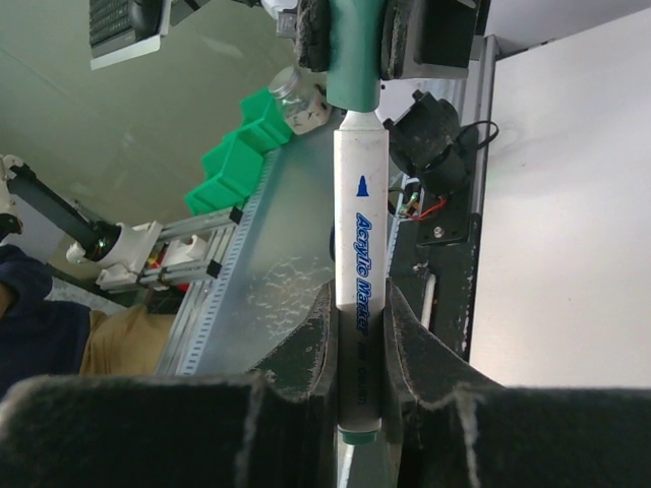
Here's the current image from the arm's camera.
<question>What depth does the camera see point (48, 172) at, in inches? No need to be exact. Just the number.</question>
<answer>77</answer>
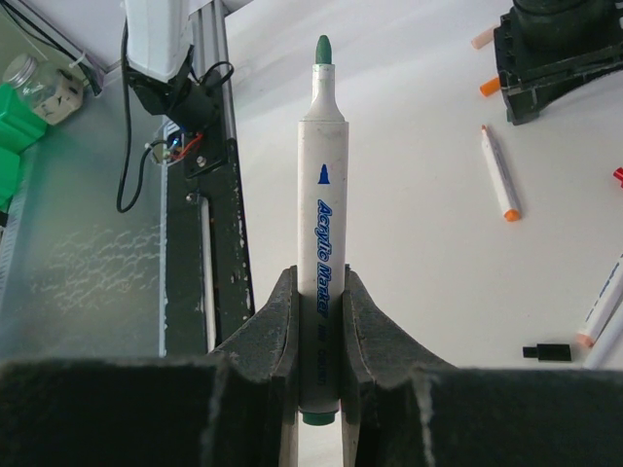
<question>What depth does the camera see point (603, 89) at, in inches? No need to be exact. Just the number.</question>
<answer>15</answer>
